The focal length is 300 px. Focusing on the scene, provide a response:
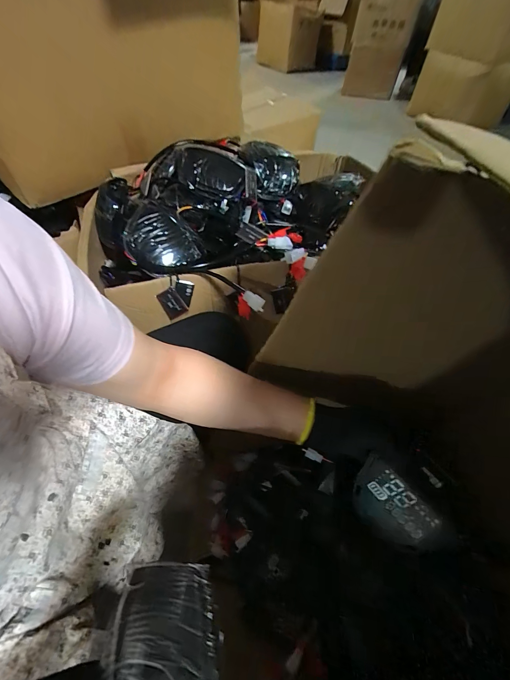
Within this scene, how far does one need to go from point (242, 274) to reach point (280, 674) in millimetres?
621

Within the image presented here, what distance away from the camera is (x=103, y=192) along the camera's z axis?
1.912 ft

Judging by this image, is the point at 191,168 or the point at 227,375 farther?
the point at 191,168

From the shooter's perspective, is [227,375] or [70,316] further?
[227,375]

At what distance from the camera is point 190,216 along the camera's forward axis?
0.553 meters

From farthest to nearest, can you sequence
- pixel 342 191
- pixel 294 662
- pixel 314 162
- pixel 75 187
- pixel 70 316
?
pixel 314 162, pixel 75 187, pixel 342 191, pixel 294 662, pixel 70 316

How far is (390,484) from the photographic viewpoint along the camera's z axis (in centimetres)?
39.5

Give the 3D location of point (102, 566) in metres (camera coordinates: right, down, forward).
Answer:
(-0.201, 0.297, 0.365)

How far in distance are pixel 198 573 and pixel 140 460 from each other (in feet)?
0.860

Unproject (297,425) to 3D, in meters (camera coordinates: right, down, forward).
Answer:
(0.053, 0.110, 0.384)

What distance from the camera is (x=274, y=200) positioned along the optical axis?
0.635 meters

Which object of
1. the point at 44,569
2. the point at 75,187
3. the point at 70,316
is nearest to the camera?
the point at 70,316

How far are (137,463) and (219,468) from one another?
228 millimetres

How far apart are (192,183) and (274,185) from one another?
175mm

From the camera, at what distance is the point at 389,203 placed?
0.280m

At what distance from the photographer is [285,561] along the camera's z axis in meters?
0.530

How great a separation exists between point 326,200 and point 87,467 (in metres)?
0.613

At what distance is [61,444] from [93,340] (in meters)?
0.213

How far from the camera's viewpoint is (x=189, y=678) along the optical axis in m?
0.169

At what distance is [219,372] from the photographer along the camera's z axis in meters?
0.383

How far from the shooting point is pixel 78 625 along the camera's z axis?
29.0 cm

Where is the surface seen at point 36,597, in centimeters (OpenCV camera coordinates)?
(-23.6, 27.8, 29.2)
